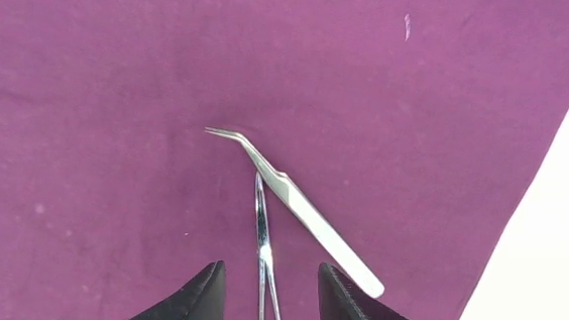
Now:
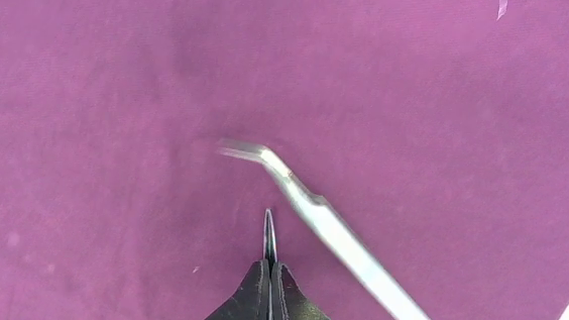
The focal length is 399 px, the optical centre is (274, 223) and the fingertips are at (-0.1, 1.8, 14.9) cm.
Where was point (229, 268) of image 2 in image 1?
[214, 232]
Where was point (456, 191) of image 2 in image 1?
[388, 168]
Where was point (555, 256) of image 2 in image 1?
[469, 222]
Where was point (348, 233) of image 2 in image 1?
[307, 202]
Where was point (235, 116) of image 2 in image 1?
[218, 109]
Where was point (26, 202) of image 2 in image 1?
[53, 177]
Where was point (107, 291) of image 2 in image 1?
[113, 253]
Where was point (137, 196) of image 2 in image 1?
[142, 172]
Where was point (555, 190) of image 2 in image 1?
[463, 167]
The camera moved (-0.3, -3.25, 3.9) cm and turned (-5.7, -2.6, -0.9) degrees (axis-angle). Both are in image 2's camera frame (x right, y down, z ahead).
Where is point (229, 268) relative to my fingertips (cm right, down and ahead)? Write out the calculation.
Same point in image 1: (214, 232)
Lens distortion: small
Corrected for the turn = (214, 232) rotated by (5.7, 2.6, 0.9) degrees = (232, 192)
Parallax in y = 192 − 268 = -76 px
Pixels from centre = 192 − 223 = -31 px
Depth = (focal length × move down − pixels from centre × move ahead) ÷ parallax = (399 × (-3.25) − (-31) × 3.9) ÷ (-76) = (-1296.75 − (-120.9)) ÷ (-76) = -1175.85 ÷ (-76) = 15.5 cm
Right of the camera = (x − centre x) × depth ÷ focal length = (229 − 274) × 15.5 ÷ 399 = -1.7 cm
Down from the camera = (y − centre y) × depth ÷ focal length = (268 − 223) × 15.5 ÷ 399 = 1.7 cm
From the fingertips = (right, down, depth) − fingertips = (-1.7, 1.7, 15.5) − (-0.1, 1.8, 14.9) = (-1.6, -0.1, 0.6) cm
If I closed now, would that point be between the fingertips? yes
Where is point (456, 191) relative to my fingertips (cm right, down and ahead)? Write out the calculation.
Same point in image 1: (388, 168)
Lens distortion: small
Corrected for the turn = (388, 168) rotated by (5.7, 2.6, 0.9) degrees = (411, 128)
Parallax in y = 128 − 191 = -63 px
Pixels from centre = 128 − 223 = -95 px
Depth = (focal length × move down − pixels from centre × move ahead) ÷ parallax = (399 × (-3.25) − (-95) × 3.9) ÷ (-63) = (-1296.75 − (-370.5)) ÷ (-63) = -926.25 ÷ (-63) = 14.7 cm
Right of the camera = (x − centre x) × depth ÷ focal length = (456 − 274) × 14.7 ÷ 399 = 6.7 cm
Down from the camera = (y − centre y) × depth ÷ focal length = (191 − 223) × 14.7 ÷ 399 = -1.2 cm
From the fingertips = (right, down, depth) − fingertips = (6.7, -1.2, 14.7) − (-0.1, 1.8, 14.9) = (6.8, -3.0, -0.2) cm
If I closed now, would that point be between the fingertips? no
